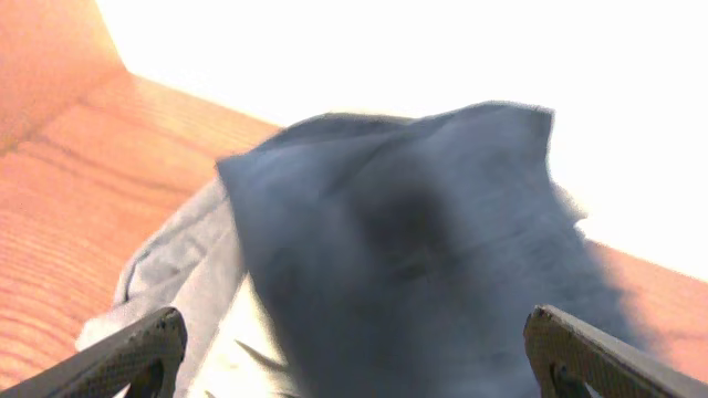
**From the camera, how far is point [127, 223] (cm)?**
About 32.1 cm.

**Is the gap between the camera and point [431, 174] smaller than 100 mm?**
No.

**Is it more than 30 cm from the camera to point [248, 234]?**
No.

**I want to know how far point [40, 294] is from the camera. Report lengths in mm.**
About 277 mm.

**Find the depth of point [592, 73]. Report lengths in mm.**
About 243 mm.

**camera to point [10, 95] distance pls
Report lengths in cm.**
About 33.4 cm.

